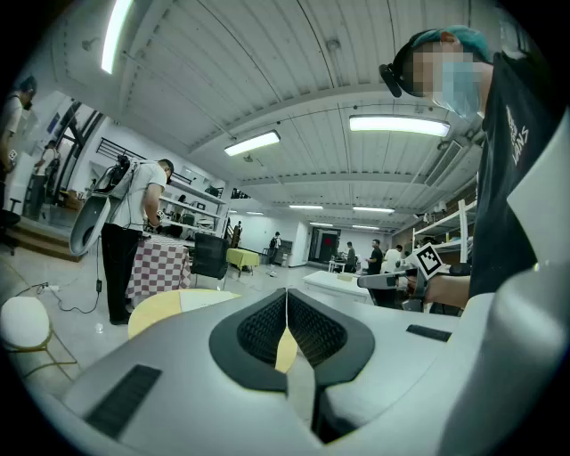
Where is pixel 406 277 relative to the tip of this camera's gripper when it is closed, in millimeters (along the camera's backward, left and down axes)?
(-104, -244, 58)

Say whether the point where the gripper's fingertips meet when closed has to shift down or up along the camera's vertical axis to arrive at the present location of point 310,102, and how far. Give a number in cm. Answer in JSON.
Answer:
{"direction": "up", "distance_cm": 159.6}

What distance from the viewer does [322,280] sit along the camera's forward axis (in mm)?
1207

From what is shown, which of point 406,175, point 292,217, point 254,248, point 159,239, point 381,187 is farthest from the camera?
point 254,248

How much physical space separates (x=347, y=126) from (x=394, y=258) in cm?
376.3

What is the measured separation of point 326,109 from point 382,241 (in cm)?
526.3

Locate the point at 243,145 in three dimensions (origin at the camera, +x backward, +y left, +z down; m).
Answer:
(-2.132, 0.742, -1.395)

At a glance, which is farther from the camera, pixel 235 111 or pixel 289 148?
pixel 289 148

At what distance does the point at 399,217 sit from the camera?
14.219ft

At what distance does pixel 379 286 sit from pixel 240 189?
16.497 feet

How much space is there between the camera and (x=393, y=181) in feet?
8.01

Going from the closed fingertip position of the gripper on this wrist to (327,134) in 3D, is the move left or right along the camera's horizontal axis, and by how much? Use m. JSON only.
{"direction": "right", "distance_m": 0.703}

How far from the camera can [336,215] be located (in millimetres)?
5426

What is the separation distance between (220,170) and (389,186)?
491.4 centimetres

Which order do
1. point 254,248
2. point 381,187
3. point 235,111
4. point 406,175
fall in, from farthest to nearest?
point 254,248 → point 381,187 → point 406,175 → point 235,111

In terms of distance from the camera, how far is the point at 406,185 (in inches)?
105.62

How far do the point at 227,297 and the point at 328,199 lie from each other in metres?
4.74

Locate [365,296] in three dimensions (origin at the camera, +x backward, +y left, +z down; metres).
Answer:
(-0.901, -0.632, 0.569)

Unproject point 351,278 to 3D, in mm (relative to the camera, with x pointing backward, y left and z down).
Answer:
(-1349, -728, 600)

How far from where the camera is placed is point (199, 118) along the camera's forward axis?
74.69 inches

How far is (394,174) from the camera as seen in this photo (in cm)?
244.6

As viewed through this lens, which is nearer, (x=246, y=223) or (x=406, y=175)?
(x=406, y=175)

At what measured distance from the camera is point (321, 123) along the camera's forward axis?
5.902 feet

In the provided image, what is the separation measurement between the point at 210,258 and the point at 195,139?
282.5cm

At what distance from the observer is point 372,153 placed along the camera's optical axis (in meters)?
2.13

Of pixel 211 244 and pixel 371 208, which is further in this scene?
pixel 371 208

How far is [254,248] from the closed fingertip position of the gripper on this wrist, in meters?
6.44
